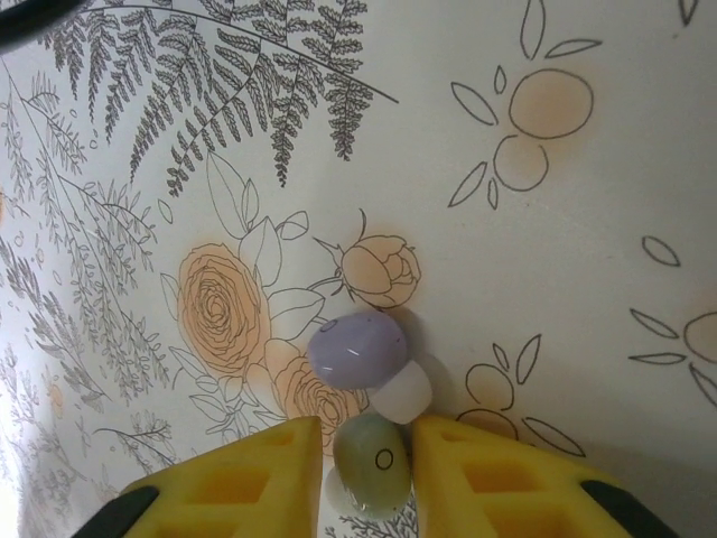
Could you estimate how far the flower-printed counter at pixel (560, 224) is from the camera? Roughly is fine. Roughly 7 cm from the viewpoint.
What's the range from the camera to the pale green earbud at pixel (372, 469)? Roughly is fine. Looks like 9 cm.
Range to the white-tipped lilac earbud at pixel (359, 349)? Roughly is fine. I'd estimate 8 cm.
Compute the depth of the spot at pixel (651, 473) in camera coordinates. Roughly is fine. Maybe 7 cm.
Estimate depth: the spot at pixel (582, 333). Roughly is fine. About 7 cm from the camera.
